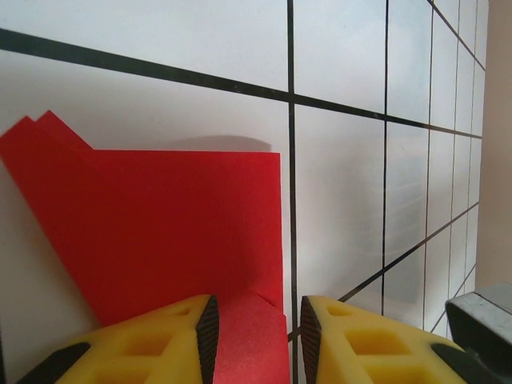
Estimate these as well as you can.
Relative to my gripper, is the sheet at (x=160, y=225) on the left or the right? left
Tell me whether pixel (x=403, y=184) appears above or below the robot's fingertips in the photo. above
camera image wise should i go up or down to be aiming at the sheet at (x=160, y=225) up
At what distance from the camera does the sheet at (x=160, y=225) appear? approx. 8.0 centimeters
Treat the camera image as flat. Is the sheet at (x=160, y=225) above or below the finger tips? above
